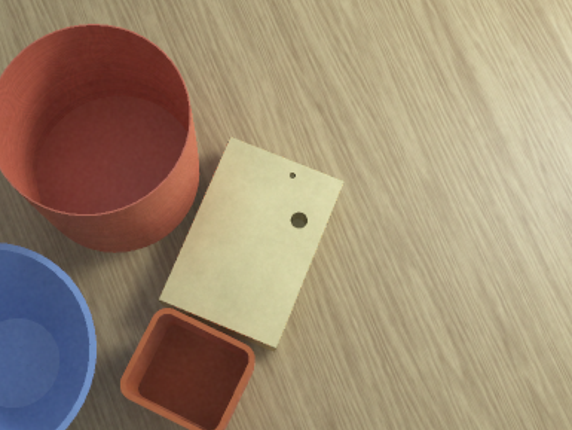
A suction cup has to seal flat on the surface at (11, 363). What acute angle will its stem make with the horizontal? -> 90 deg.
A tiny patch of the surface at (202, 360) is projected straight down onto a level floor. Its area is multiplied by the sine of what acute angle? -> 90 deg.
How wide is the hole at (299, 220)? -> 0.5 in.
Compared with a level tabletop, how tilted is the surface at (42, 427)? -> 64 deg.
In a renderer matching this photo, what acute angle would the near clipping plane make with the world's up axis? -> 75 deg.
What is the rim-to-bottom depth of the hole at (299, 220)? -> 0.8 in.
